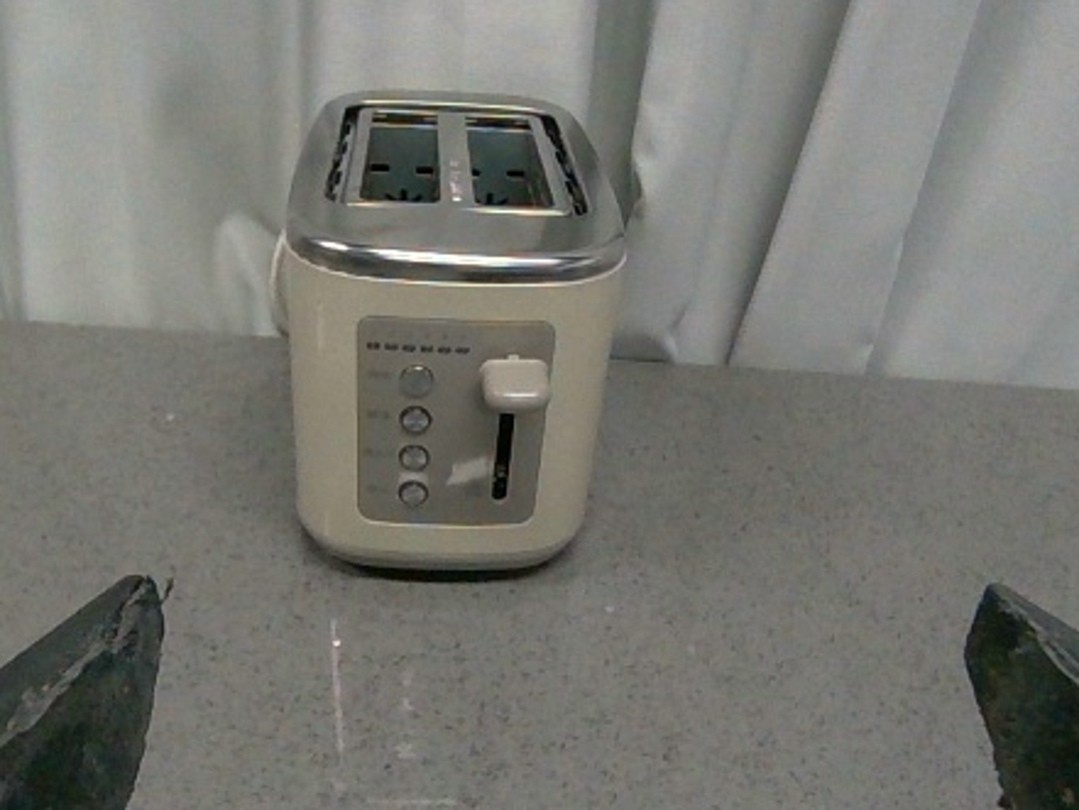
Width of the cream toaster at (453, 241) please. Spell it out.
Fourteen centimetres
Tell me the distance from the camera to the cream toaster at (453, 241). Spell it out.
Forty centimetres
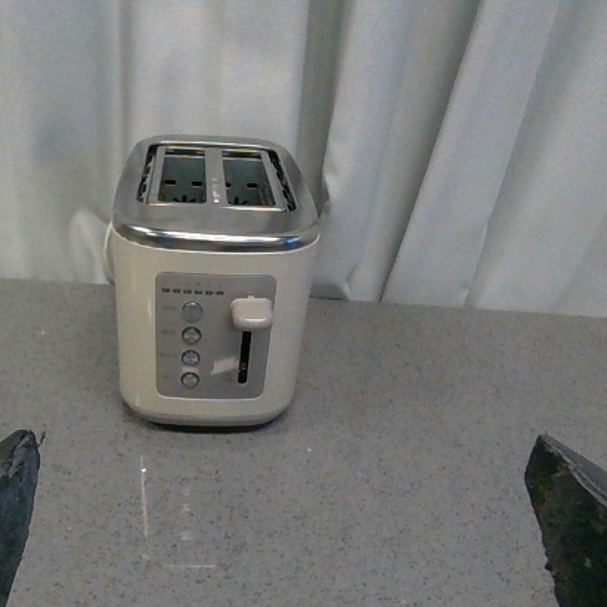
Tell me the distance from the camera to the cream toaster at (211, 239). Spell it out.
Thirty-nine centimetres
